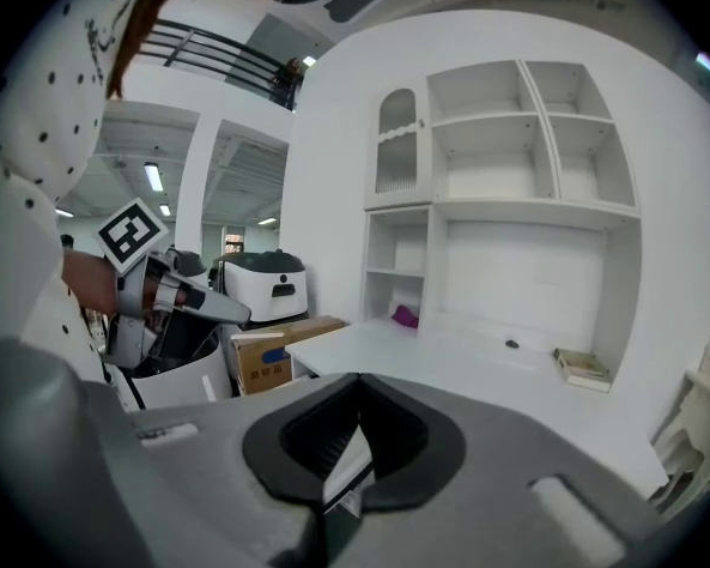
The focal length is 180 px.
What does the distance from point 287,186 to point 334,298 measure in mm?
1309

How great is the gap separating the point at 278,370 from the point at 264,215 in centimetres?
469.5

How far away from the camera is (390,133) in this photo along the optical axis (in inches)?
24.24

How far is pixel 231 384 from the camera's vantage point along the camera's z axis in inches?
35.37

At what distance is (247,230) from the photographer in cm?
477.6

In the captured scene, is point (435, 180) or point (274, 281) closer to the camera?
point (435, 180)

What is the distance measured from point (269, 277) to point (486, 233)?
1.119m

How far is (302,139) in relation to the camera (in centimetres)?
149.2

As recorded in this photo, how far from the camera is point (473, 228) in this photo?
26.51 inches

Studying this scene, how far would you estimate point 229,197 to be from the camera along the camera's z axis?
349.9cm

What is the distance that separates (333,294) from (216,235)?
5446 mm

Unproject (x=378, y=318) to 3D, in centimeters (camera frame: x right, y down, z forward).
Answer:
(11.6, 16.6, 86.2)

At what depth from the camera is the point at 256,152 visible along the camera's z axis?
2018 millimetres

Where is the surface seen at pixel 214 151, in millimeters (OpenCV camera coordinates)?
(-2006, -1865, 1857)

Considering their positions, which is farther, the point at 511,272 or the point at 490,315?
the point at 490,315

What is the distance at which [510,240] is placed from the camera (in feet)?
1.896

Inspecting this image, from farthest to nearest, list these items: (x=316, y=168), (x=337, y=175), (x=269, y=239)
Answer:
(x=269, y=239)
(x=316, y=168)
(x=337, y=175)

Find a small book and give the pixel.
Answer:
(580,366)
